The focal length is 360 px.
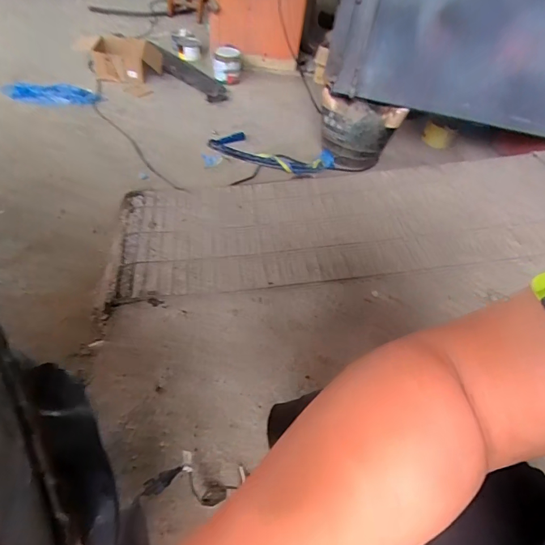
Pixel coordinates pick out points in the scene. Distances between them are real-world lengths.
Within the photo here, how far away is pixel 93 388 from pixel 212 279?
40.1 centimetres

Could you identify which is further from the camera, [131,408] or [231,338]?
[231,338]

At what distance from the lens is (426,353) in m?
0.257

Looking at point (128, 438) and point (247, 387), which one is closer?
point (128, 438)

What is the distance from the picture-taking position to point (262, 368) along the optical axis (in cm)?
87.0

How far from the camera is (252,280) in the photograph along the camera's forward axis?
1.040 m

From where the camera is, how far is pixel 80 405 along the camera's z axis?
0.377 metres

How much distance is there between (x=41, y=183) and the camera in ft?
4.440

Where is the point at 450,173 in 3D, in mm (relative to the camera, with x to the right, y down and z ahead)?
(686, -383, 1402)

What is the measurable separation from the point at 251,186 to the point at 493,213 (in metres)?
0.851

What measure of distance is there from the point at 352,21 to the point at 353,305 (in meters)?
1.253

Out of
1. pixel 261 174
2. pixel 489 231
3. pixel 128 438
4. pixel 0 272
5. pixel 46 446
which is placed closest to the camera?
pixel 46 446

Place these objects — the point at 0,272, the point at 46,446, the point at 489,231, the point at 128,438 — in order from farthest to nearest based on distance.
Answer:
1. the point at 489,231
2. the point at 0,272
3. the point at 128,438
4. the point at 46,446

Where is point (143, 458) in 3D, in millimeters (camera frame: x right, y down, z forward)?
(-260, 373, 730)

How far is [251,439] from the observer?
0.763m

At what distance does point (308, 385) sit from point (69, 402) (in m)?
0.568

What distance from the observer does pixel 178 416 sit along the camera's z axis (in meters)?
0.798

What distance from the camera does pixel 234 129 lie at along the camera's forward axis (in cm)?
194.3

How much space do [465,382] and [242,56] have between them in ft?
8.395

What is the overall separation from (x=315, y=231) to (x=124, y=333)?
640 mm

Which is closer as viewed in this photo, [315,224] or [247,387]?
[247,387]

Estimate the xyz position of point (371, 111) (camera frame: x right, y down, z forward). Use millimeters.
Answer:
(435, -706, 1594)

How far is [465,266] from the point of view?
108.4 centimetres
